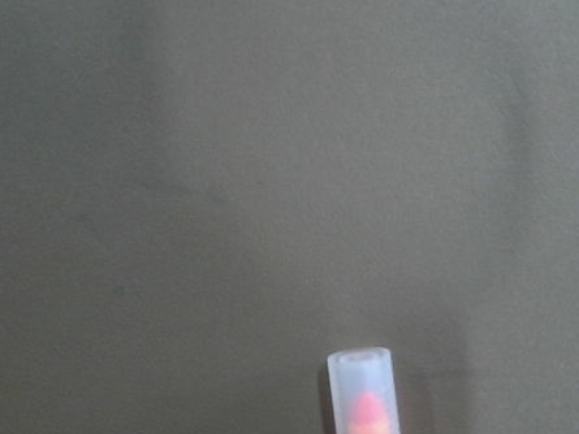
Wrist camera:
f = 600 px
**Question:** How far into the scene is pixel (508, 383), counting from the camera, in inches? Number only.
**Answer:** 6.1

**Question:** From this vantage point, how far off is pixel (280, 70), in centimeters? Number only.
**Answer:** 15.9

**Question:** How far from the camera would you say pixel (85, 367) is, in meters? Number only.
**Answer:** 0.165

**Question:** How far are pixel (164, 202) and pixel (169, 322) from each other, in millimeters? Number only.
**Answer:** 32

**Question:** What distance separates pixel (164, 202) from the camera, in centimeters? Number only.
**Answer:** 16.2

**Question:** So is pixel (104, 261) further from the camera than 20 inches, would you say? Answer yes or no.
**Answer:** No

